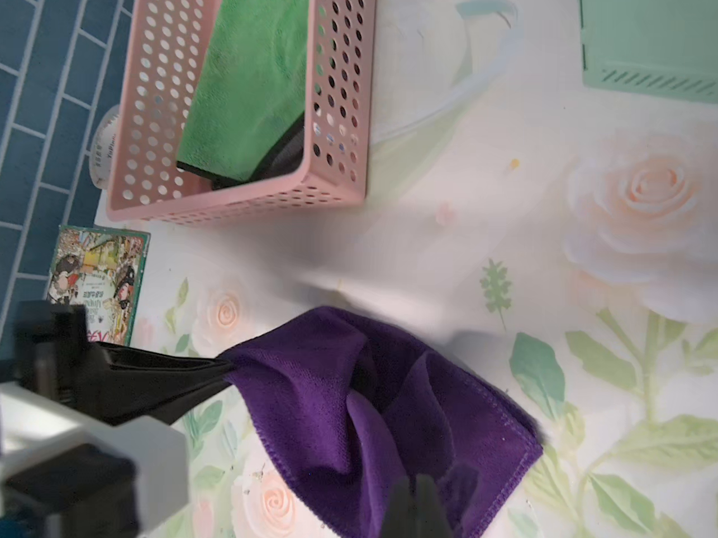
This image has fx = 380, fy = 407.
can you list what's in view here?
there's a holey basket with folded cloths in it, another cloth in the gripper, a small colourful illustrated item, a green plastic item in the corner and a flowery table covering.
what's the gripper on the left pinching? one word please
cloth
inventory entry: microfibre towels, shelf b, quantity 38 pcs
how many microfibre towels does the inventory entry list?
it lists 38 pcs of microfibre towels.
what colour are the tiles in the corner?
the tiles are dark blue.
Let me know the depth of the point at (117,232). Use millimetres. A rough figure will do.
548
How much distance separates the camera from the point at (498,178)? Use millimetres. A rough figure will do.
269
